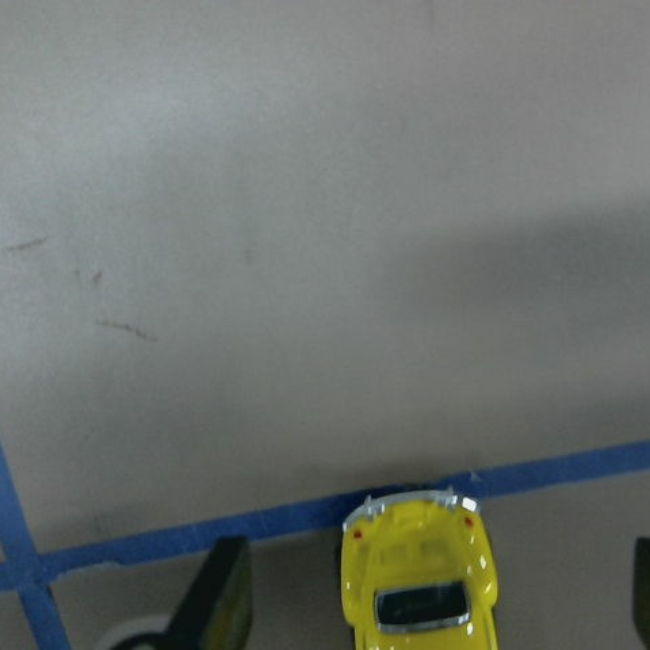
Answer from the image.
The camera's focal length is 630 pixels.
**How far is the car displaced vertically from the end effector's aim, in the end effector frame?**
down: 0.014 meters

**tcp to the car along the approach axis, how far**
roughly 0.010 meters

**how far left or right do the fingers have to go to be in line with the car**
left: 0.004 meters

